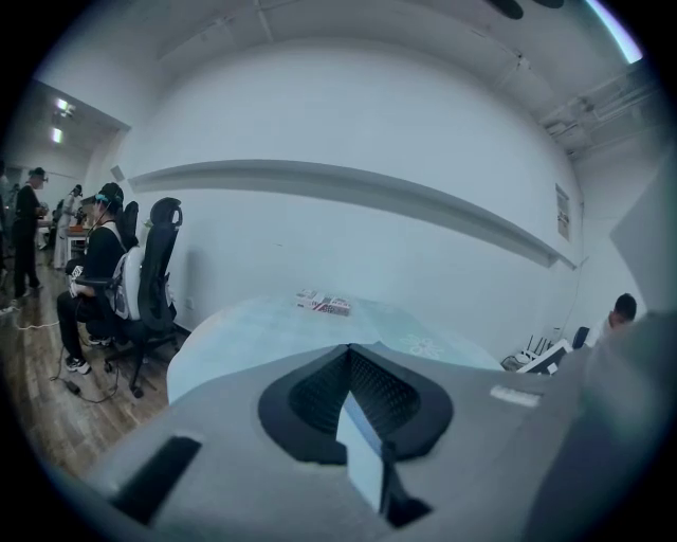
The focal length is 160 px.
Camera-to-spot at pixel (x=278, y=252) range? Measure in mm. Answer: 1004
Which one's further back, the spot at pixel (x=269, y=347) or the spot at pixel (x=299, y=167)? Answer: spot at pixel (x=299, y=167)
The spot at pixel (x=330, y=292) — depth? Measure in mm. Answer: 1014
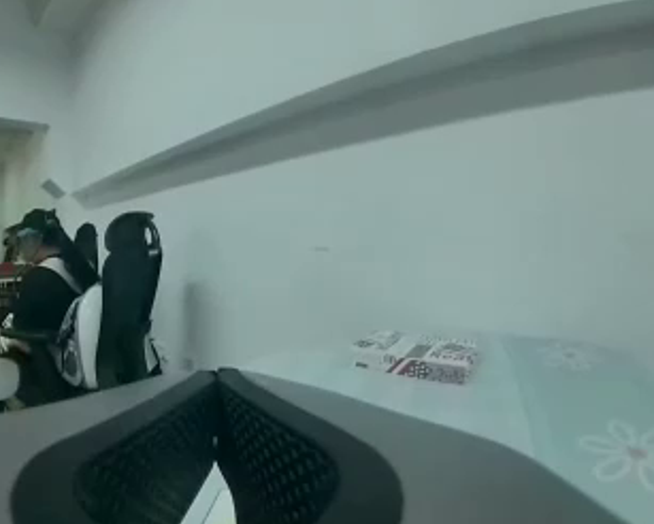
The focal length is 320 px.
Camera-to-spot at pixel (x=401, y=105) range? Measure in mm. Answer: 957
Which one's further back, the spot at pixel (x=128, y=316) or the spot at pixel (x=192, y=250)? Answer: spot at pixel (x=192, y=250)
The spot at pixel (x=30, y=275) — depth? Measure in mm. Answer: 886
